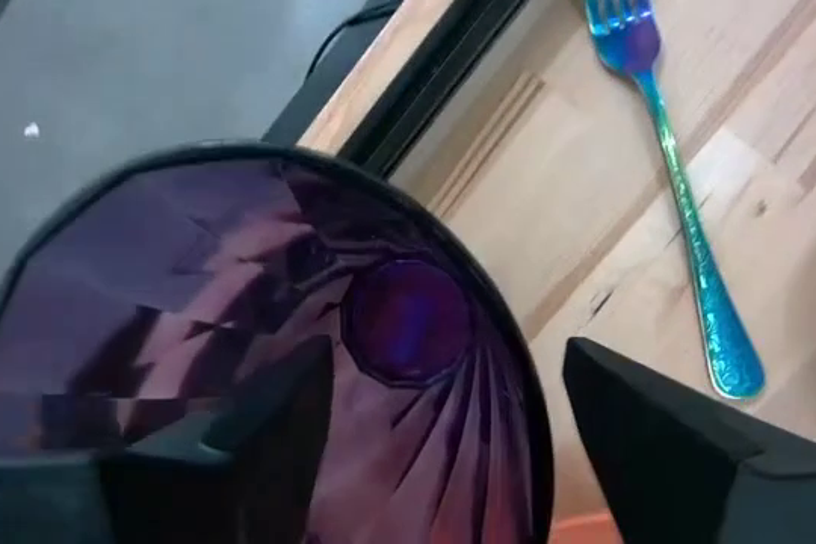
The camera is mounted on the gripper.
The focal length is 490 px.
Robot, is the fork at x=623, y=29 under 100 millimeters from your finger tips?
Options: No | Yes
No
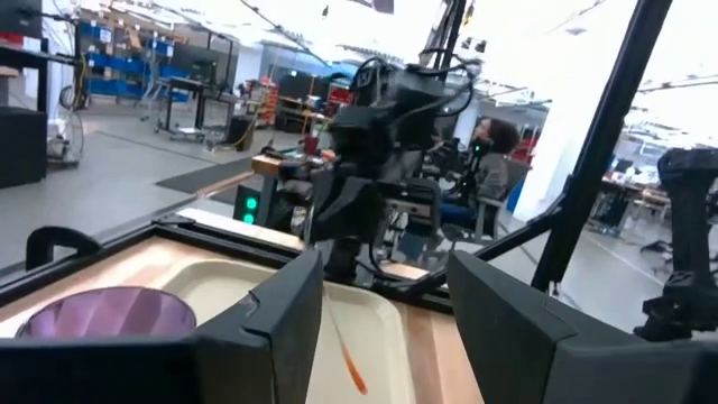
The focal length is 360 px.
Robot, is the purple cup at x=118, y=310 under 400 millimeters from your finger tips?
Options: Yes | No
Yes
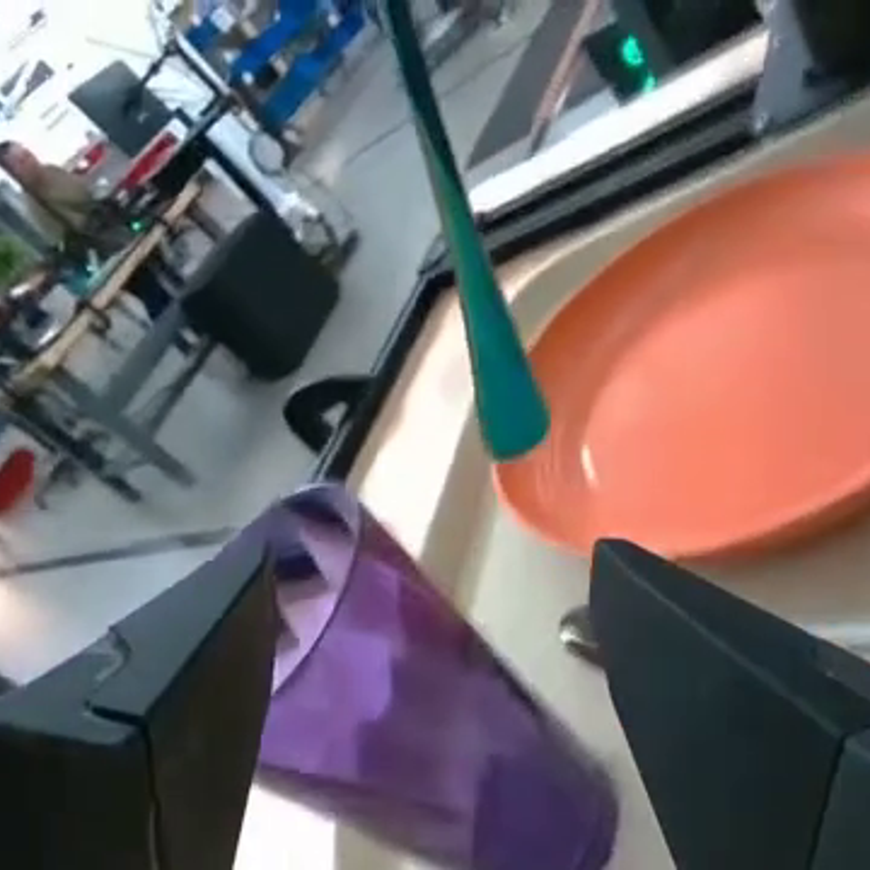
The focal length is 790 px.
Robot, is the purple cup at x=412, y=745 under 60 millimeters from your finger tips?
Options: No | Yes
No
